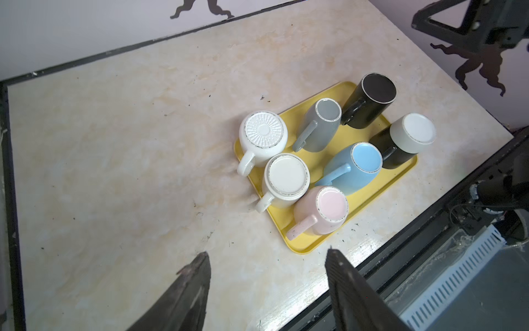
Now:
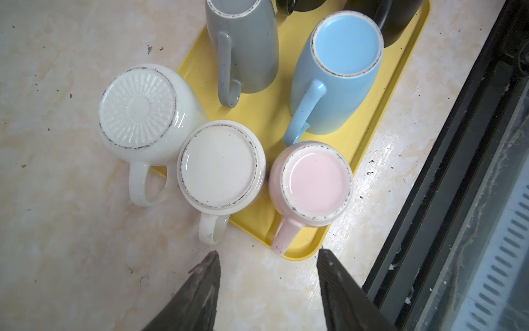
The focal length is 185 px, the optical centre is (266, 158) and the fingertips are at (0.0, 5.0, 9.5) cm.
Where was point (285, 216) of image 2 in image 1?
[309, 213]
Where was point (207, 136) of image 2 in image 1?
[288, 159]
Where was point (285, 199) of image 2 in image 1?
[315, 204]
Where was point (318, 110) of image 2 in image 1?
[341, 178]
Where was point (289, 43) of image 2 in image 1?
[336, 137]
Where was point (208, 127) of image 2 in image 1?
[290, 155]
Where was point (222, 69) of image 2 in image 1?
[305, 134]
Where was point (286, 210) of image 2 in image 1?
[312, 210]
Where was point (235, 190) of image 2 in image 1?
[290, 189]
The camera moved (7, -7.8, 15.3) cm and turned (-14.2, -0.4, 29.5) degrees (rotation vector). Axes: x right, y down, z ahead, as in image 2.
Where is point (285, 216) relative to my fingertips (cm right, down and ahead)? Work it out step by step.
In image 1: (309, 213)
Lens distortion: small
Corrected for the turn = (309, 213) rotated by (14.2, 0.4, -29.5) degrees = (319, 140)
Parallax in y = 140 - 216 = -76 px
Pixels from centre = 140 - 158 = -18 px
Depth = (focal length · move down - pixels from centre · move ahead) / parallax = (185 · (-7.8) - (-18) · 15.3) / (-76) = (-1443 - (-275.4)) / (-76) = -1167.6 / (-76) = 15.4 cm
Right of the camera ≈ 1.6 cm
Down from the camera ≈ 4.4 cm
From the fingertips = (right, down, depth) - fingertips = (1.6, 4.4, 15.4) - (0.0, 5.0, 9.5) = (1.6, -0.6, 5.9) cm
Between the fingers? no
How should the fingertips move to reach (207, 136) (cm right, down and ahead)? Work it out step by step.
In image 1: (288, 159)
Lens distortion: small
Corrected for the turn = (288, 159) rotated by (14.2, 0.4, -29.5) degrees = (276, 102)
Parallax in x = 276 - 207 = 69 px
Pixels from centre = 276 - 266 = 10 px
Depth = (focal length · move right - pixels from centre · move ahead) / parallax = (185 · 7 - 10 · 15.3) / 69 = (1295 - 153) / 69 = 1142 / 69 = 16.6 cm
Right of the camera ≈ -5.3 cm
Down from the camera ≈ -1.8 cm
From the fingertips = (right, down, depth) - fingertips = (-5.3, -1.8, 16.6) - (0.0, 5.0, 9.5) = (-5.3, -6.8, 7.1) cm
Between the fingers? no
